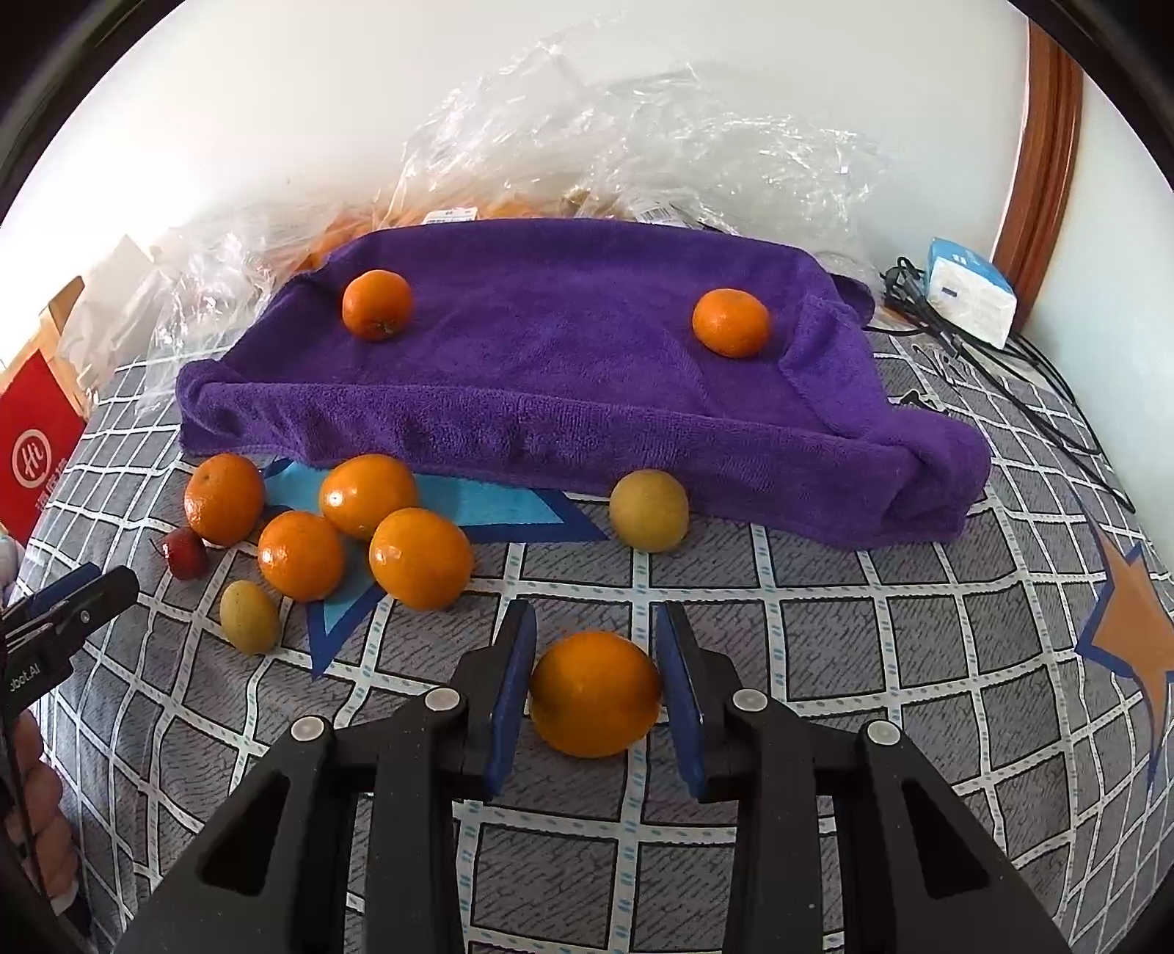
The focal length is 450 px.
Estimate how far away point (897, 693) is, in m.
0.11
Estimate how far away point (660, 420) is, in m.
0.14
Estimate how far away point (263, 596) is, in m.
0.12
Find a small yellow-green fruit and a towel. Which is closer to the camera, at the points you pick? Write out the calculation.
Small yellow-green fruit: at (650, 505), depth ≈ 14.0 cm
Towel: at (548, 359), depth ≈ 21.2 cm
Comparison: 14.0 < 21.2
Answer: small yellow-green fruit
